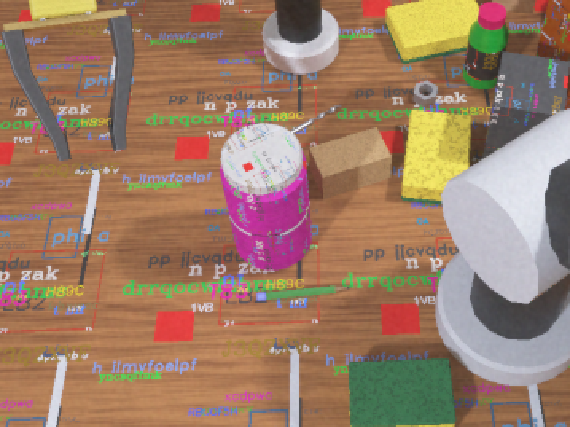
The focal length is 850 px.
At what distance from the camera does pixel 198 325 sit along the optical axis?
82.8 cm

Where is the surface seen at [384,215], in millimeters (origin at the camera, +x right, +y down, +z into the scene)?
(103, 3, 882)

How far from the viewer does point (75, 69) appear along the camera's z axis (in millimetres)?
1028

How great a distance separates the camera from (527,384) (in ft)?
2.508

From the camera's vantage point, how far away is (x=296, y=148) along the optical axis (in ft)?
2.480

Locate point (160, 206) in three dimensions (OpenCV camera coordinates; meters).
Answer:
(-0.131, -0.008, 0.909)

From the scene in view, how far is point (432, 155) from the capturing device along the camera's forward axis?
88.4cm

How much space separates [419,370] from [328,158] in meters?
0.242

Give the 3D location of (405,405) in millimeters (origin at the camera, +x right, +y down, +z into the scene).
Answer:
(103, 164, 738)

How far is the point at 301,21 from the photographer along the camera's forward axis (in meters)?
0.951

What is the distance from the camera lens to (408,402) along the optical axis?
29.10 inches

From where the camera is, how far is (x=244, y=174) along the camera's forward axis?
744 mm

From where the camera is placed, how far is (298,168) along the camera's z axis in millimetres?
749
